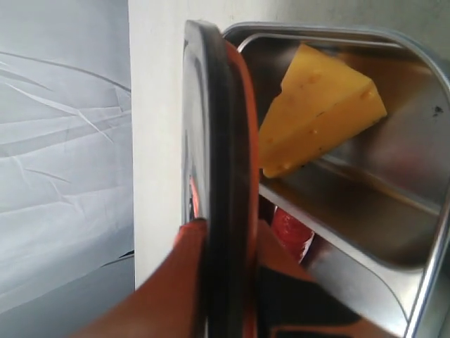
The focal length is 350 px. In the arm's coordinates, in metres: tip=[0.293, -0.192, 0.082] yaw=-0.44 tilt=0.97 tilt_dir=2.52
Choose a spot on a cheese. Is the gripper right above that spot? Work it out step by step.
Cheese: at (327, 102)
Going straight down, the gripper lands at: (380, 196)
Gap right in the image: about -0.015 m
Gap up in the image: about 0.046 m
Image right, in the arm's axes = (cos(yaw), sin(yaw)) = (cos(-0.44), sin(-0.44)) = (0.905, -0.426)
Image up, in the arm's axes = (-sin(yaw), cos(yaw)) = (0.426, 0.905)
Move = gap right * image right + gap up * image up = -0.015 * (0.905, -0.426) + 0.046 * (0.426, 0.905) = (0.006, 0.048) m
New position = tip + move = (0.293, -0.192) + (0.006, 0.048) = (0.299, -0.144) m
Distance to move = sqrt(0.006^2 + 0.048^2) = 0.048 m
Lined up (within 0.02 m)? 0.048 >= 0.02, so no
